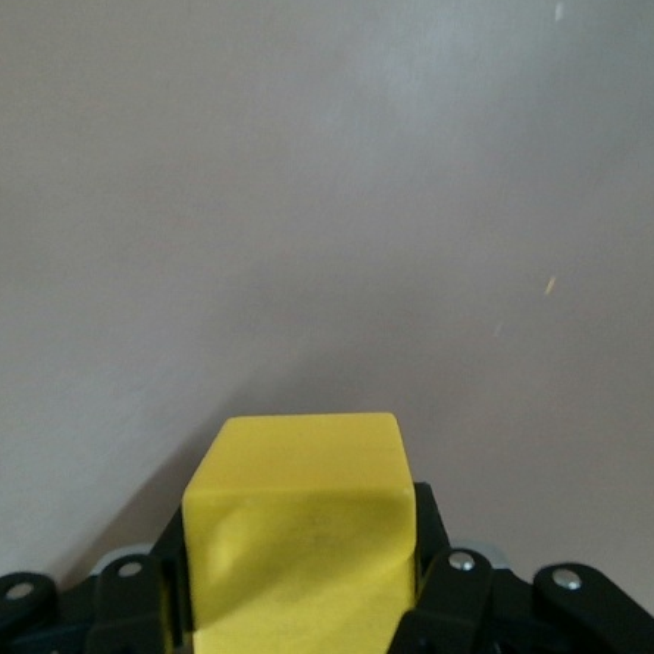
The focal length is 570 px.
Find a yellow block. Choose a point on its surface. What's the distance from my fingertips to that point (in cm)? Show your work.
Where the fingertips would meet: pixel (310, 510), depth ≈ 16.4 cm
Yellow block: pixel (300, 503), depth ≈ 11.7 cm
Forward = object depth − fingertip depth = 11.7 − 16.4 = -4.7 cm
Right of the fingertips ≈ 0.1 cm
Down from the fingertips ≈ -1.8 cm
Distance = √(forward² + right² + down²) = √((-4.7)² + 0.1² + (-1.8)²) = 5.0 cm
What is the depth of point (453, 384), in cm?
38.6
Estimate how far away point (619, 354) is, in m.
0.38
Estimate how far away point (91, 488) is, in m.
0.41
